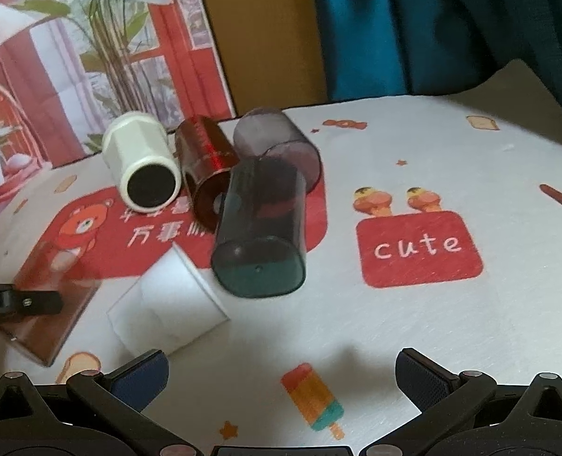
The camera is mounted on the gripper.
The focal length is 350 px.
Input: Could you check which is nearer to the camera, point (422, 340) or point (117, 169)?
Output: point (422, 340)
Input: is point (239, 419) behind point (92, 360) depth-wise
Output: no
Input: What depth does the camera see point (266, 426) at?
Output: 17.6 centimetres
